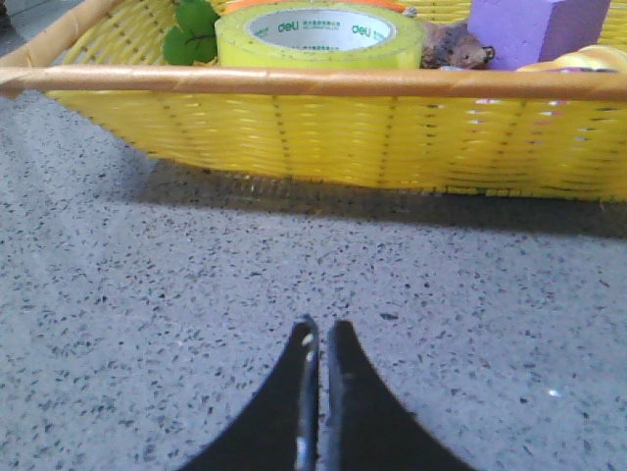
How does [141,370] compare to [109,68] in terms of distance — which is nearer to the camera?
[141,370]

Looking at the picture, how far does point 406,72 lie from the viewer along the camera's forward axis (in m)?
0.172

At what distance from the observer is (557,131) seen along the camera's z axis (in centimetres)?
18.1

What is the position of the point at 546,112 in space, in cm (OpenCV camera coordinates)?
(8.2, -4.0, 17.3)

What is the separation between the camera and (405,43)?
0.244 metres

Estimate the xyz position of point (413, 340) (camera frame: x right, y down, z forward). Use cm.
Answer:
(3.4, 4.0, 16.9)

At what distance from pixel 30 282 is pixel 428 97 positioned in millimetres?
167

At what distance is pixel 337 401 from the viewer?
80 mm

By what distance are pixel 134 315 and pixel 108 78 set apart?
90mm

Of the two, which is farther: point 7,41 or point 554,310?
point 7,41

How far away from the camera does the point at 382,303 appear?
0.598 ft

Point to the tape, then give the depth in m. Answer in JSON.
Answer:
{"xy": [319, 33], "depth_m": 0.303}

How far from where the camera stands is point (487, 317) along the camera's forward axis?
0.582 feet

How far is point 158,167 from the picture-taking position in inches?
10.08

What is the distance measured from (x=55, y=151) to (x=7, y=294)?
10.9 cm

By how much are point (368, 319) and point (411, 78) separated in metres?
0.087

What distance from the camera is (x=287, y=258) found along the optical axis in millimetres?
201

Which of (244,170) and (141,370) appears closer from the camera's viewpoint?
(141,370)
